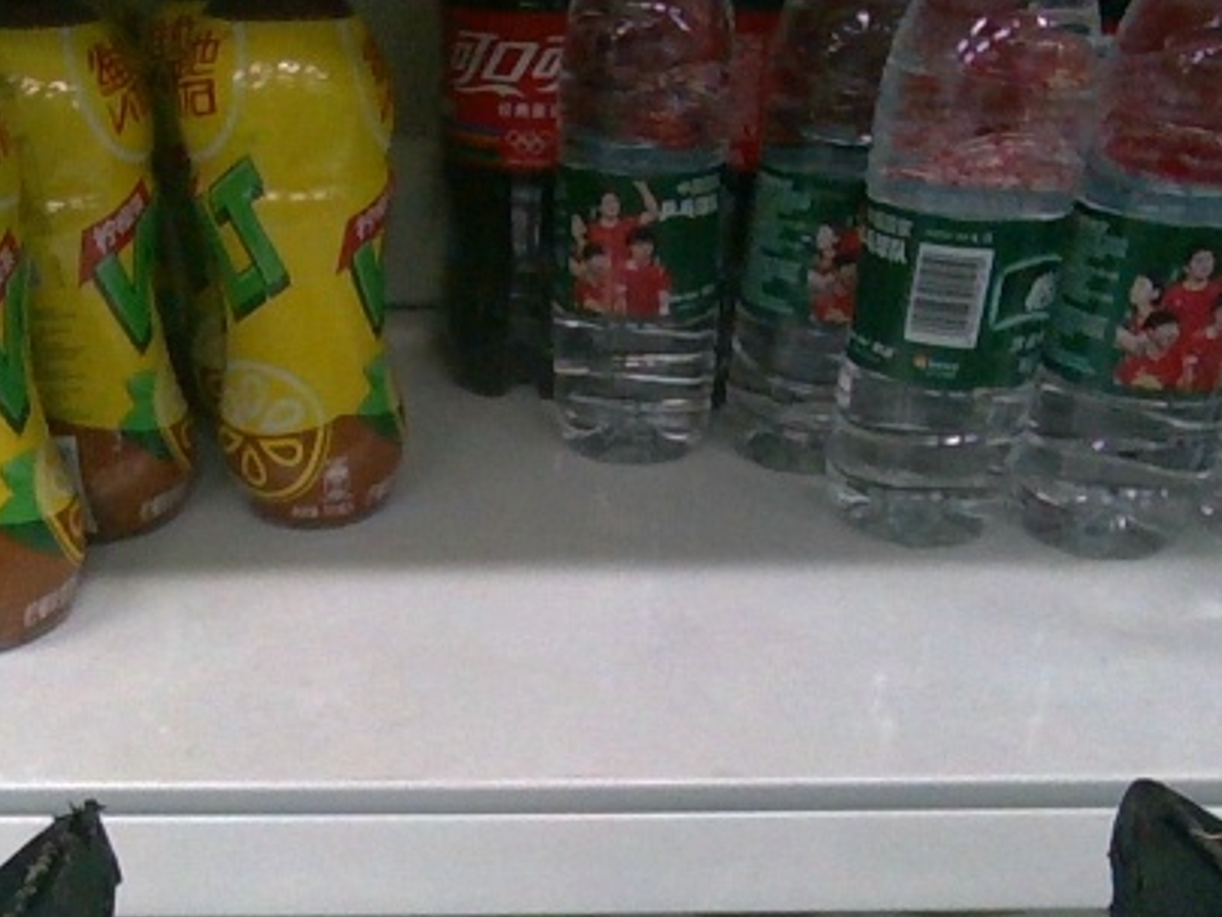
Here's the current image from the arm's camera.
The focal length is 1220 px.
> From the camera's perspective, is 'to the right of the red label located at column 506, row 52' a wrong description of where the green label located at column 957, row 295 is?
no
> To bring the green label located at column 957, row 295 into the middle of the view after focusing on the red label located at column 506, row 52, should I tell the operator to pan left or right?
right
